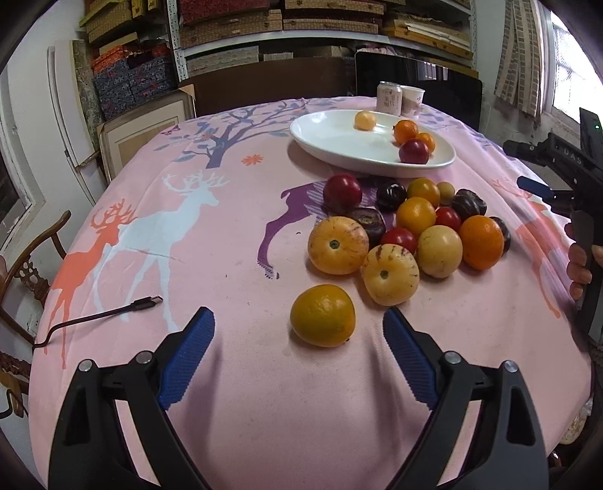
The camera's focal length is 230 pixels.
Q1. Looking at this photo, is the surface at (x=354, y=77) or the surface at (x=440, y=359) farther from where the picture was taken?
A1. The surface at (x=354, y=77).

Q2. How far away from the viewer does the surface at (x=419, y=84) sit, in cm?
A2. Approx. 173.4 cm.

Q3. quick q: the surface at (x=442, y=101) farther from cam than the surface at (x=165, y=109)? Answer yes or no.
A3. Yes.

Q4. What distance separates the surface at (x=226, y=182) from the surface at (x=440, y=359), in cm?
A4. Approx. 28.3 cm.

